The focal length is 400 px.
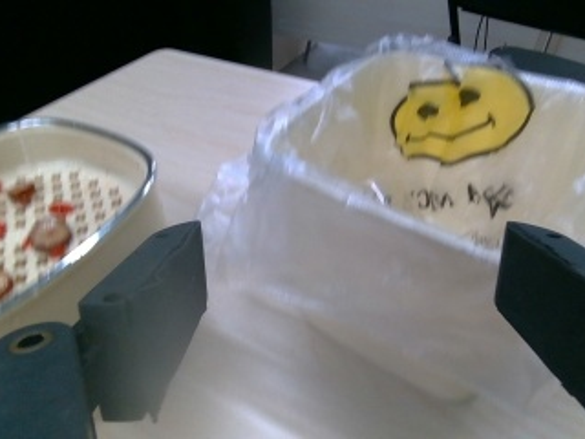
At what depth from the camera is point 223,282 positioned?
32.5 centimetres

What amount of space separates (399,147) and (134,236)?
212mm

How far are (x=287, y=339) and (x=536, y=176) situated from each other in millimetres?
209

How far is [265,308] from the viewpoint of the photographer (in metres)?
0.305

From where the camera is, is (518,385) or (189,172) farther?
(189,172)

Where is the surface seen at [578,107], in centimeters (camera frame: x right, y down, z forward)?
(17.9, -7.1, 23.7)

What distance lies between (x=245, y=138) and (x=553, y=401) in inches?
15.43

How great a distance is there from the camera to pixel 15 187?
0.259 metres

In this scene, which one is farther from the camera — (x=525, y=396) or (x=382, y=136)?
(x=382, y=136)

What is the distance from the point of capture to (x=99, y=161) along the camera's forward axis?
266 millimetres

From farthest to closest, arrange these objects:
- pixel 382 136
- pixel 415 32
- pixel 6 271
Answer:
pixel 415 32
pixel 382 136
pixel 6 271

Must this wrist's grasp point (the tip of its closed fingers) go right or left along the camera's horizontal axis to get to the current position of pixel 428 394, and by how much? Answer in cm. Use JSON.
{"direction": "right", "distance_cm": 7.2}

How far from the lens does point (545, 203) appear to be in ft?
0.864

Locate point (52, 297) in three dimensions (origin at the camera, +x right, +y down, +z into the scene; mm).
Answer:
(-101, 33, 172)

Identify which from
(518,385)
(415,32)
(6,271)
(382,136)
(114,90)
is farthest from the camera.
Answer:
(415,32)

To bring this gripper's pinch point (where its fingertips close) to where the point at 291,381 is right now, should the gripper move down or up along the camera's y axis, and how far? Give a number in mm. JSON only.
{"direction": "down", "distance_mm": 101}

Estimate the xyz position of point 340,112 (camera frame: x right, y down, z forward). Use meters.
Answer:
(0.036, -0.078, 0.290)

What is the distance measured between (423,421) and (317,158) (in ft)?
0.613

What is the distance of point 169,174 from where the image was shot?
1.442 ft

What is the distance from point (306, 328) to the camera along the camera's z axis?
0.291 metres

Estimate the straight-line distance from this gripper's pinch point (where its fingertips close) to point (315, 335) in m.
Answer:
0.191

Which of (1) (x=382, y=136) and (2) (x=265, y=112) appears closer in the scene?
(1) (x=382, y=136)

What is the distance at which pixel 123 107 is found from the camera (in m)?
0.556

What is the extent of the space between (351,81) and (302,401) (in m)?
0.221

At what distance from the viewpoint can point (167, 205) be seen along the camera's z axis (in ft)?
1.323

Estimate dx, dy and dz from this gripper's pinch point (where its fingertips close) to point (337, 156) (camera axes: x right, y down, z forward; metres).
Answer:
(0.019, -0.055, 0.195)

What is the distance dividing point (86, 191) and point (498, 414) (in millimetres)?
291
